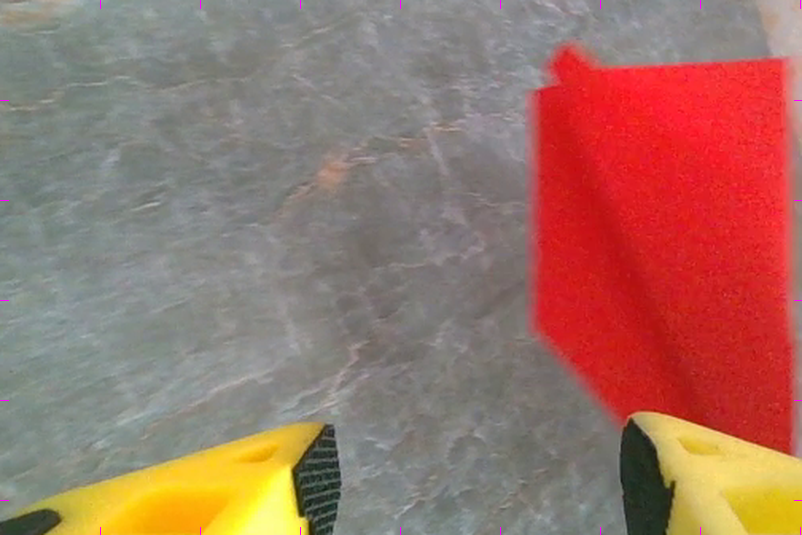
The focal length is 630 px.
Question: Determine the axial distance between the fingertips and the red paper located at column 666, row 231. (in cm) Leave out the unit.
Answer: 12.4

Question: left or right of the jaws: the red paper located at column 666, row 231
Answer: right

